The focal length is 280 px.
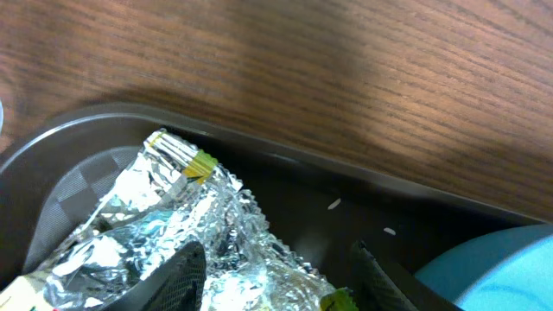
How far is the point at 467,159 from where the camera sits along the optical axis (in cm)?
14.8

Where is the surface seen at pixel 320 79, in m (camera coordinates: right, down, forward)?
(0.020, -0.037, 0.134)

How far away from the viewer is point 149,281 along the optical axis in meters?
0.07

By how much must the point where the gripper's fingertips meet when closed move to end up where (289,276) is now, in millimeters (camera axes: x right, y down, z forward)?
(5, 14, 15)

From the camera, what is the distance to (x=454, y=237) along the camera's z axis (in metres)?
0.14

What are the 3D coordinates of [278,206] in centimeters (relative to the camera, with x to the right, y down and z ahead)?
(0.0, 2.3, 12.5)

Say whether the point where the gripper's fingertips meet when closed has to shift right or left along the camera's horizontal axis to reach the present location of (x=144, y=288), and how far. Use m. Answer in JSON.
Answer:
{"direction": "left", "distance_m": 0.029}

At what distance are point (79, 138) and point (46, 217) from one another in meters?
0.03

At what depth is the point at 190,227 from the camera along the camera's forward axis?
0.332ft

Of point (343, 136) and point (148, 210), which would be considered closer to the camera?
point (148, 210)

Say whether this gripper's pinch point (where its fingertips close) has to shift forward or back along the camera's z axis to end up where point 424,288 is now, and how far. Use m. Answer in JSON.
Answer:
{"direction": "back", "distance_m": 0.033}

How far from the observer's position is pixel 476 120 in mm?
150

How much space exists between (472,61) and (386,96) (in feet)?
0.18

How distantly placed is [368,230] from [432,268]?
3.3cm

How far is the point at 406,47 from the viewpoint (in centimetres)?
14.3

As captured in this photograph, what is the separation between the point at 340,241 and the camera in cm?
13.1

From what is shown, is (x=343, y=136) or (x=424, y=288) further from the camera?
(x=343, y=136)

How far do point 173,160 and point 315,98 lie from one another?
0.07 meters

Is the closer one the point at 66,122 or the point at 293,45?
the point at 66,122

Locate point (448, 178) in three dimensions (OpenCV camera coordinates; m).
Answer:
(0.088, 0.012, 0.146)

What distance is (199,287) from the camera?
90 millimetres

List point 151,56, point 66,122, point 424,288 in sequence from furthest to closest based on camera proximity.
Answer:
1. point 151,56
2. point 66,122
3. point 424,288

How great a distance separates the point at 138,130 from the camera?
106mm

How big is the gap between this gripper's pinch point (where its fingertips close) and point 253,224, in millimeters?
18

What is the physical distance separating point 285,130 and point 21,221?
109 mm

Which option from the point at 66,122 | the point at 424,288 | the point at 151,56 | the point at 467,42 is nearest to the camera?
the point at 424,288

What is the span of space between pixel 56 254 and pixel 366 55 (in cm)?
15.7
